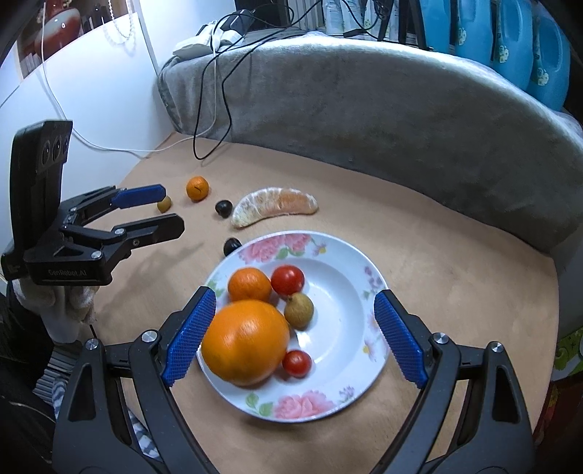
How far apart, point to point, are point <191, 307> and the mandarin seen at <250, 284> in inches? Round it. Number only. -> 4
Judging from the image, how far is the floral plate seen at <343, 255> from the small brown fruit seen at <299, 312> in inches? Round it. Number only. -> 3
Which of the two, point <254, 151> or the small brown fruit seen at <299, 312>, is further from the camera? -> point <254, 151>
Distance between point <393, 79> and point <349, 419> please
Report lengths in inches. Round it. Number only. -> 13
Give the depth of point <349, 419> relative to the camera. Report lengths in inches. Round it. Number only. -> 5
